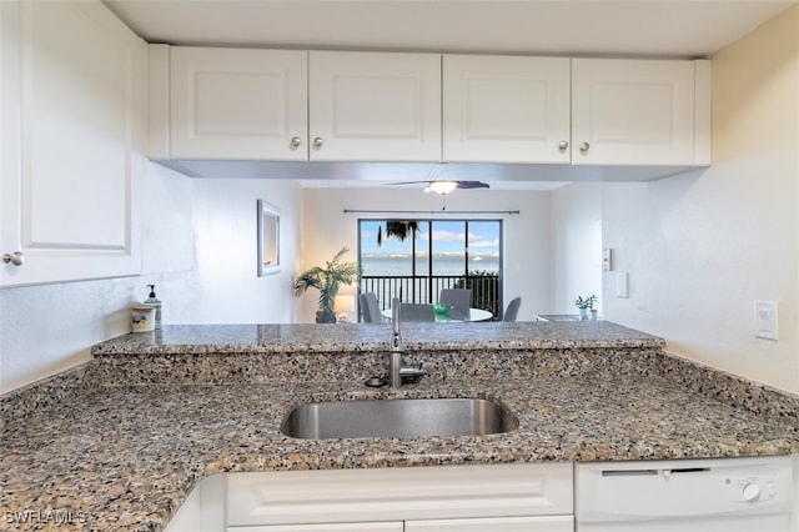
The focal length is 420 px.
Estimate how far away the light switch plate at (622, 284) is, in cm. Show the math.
Edge pixels: (621, 271), (622, 298)
Physical span ≈ 12.2 cm
Apparent span = √((622 - 621)² + (298 - 271)²) = 27 px
Depth = focal length · physical span / apparent span = 420 · 12.2 / 27 = 189.8 cm
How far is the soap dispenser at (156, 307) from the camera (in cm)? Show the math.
Edge pixels: (146, 285), (161, 326)
Physical span ≈ 18.1 cm
Apparent span = √((161 - 146)² + (326 - 285)²) = 44 px
Depth = focal length · physical span / apparent span = 420 · 18.1 / 44 = 172.8 cm
